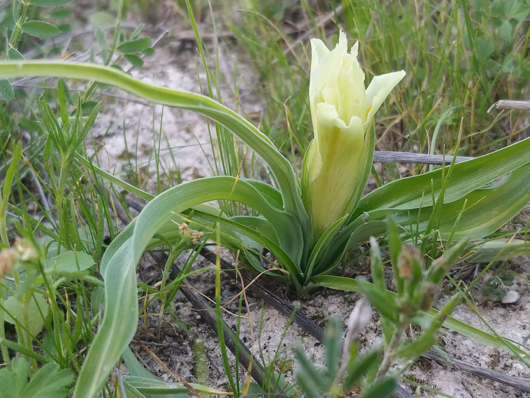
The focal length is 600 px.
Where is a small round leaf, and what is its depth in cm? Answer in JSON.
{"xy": [40, 29], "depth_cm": 23.9}
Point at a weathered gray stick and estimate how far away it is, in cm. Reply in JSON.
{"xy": [415, 158], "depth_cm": 22.0}
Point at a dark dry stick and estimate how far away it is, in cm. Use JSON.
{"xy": [199, 302], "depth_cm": 20.9}
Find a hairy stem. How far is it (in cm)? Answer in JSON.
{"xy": [391, 350], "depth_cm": 13.7}
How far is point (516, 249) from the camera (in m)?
0.21
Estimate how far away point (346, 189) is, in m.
0.20
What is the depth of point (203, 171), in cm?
30.2
